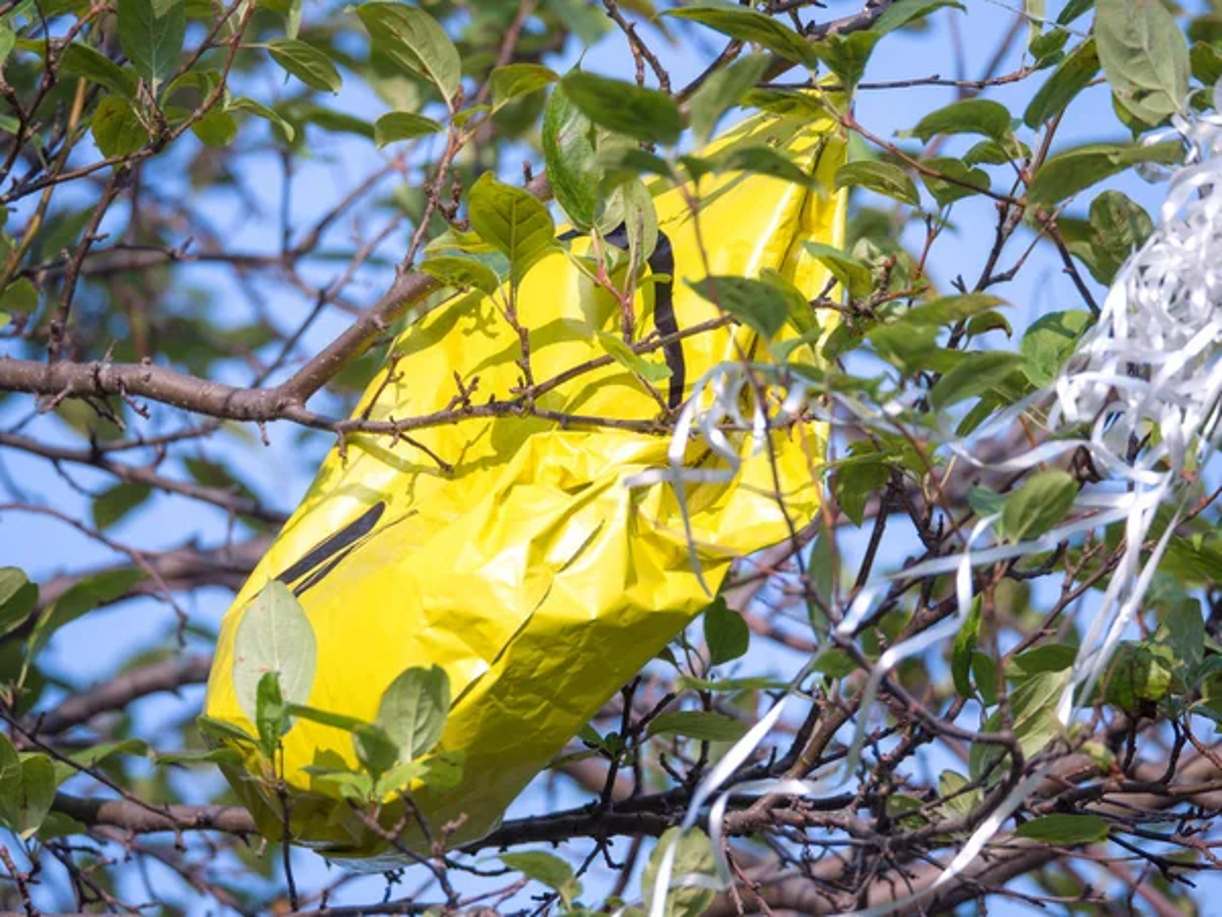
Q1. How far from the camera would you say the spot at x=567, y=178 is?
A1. The depth is 101.0 cm.

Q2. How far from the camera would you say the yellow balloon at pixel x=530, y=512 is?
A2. The depth is 100.6 cm.

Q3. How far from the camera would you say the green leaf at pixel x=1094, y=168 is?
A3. The depth is 93.7 cm.

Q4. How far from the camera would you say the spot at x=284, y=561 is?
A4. The depth is 110.8 cm.

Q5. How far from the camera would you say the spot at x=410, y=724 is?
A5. The depth is 93.7 cm.

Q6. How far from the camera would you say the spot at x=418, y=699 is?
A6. The depth is 93.4 cm.

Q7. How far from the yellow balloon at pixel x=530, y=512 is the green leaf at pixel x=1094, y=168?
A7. 29.6 cm or so.

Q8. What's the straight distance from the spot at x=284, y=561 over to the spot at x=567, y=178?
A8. About 25.3 cm apart.

